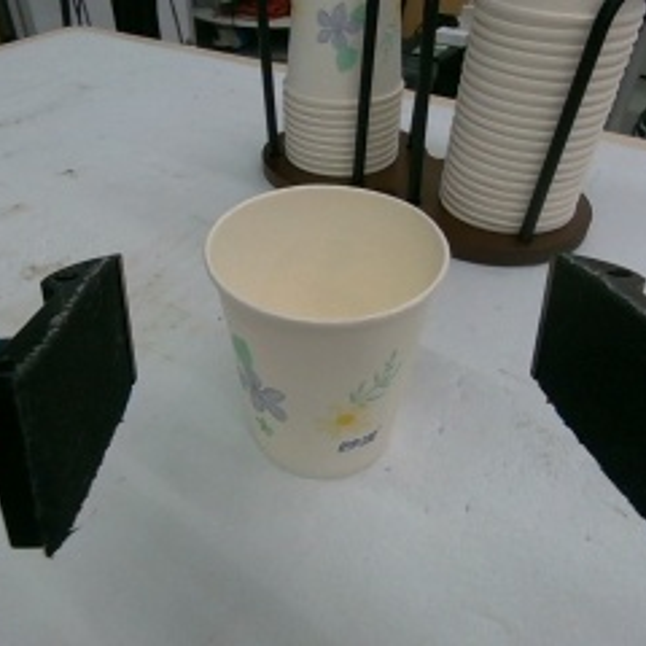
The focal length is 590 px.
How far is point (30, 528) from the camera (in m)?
0.072
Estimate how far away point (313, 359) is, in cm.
15.7
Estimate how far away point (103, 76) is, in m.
0.543
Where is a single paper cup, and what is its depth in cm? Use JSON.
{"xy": [327, 329], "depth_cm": 14.7}
